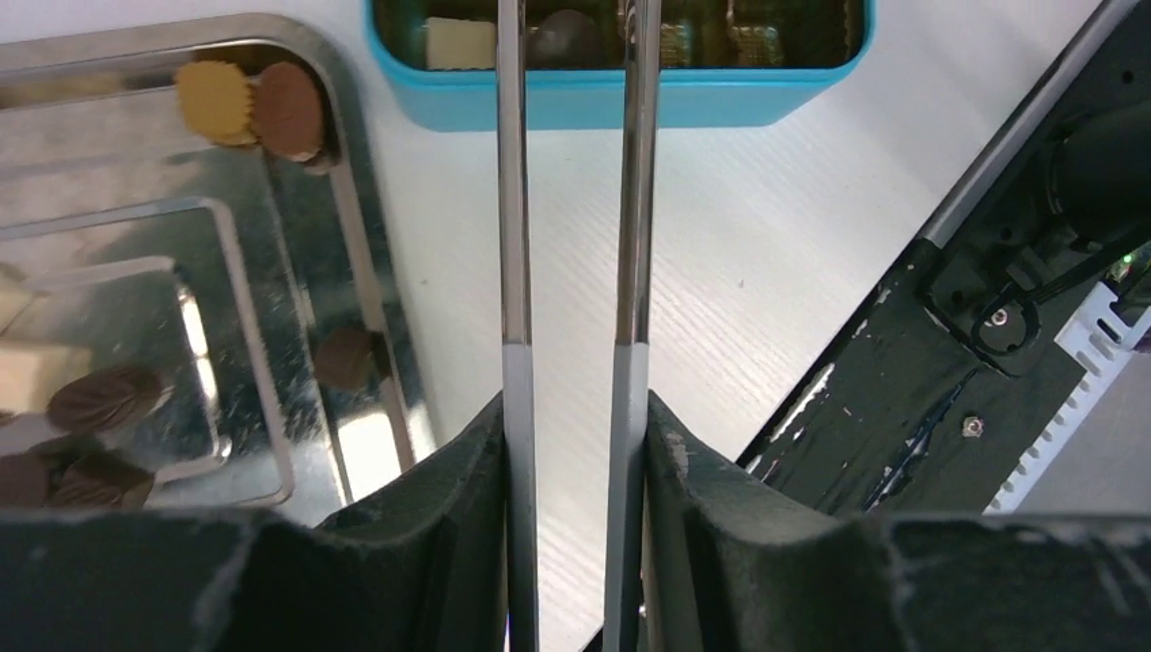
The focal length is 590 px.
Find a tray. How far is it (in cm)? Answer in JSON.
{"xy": [197, 247], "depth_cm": 23.8}
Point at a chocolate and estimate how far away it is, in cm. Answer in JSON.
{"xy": [109, 400], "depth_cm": 22.1}
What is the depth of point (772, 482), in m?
0.278
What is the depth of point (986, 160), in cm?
28.7
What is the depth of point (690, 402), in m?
0.272
